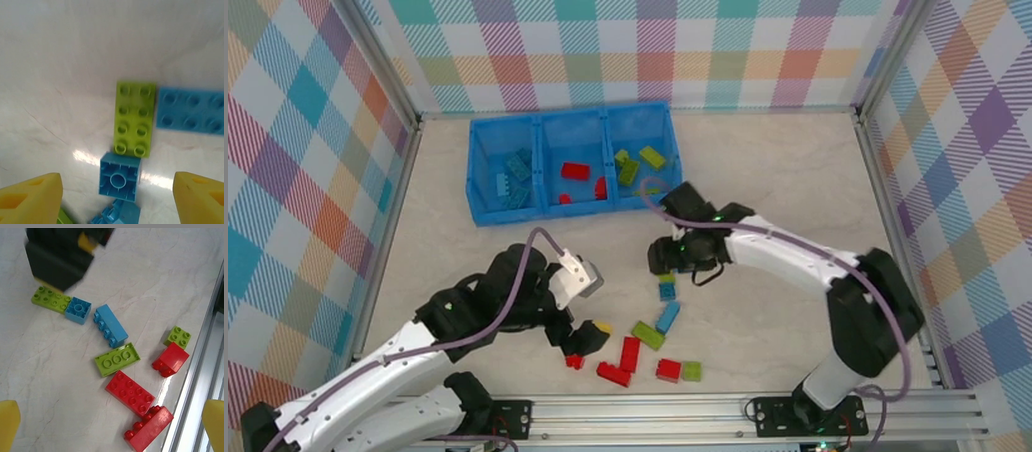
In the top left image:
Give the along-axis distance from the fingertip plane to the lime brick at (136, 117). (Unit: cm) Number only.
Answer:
6.5
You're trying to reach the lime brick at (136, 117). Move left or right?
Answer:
right
